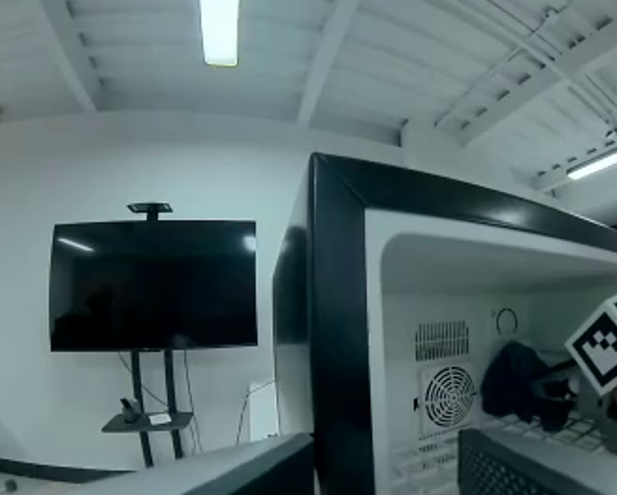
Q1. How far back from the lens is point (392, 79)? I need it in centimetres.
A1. Approximately 202.1 cm.

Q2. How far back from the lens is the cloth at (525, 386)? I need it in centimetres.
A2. Approximately 25.7 cm.

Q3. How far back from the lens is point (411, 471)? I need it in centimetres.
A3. Approximately 21.0 cm.

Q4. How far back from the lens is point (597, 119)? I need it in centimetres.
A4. Approximately 170.0 cm.

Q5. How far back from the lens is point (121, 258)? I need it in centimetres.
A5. Approximately 161.1 cm.

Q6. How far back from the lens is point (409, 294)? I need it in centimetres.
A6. Approximately 32.5 cm.

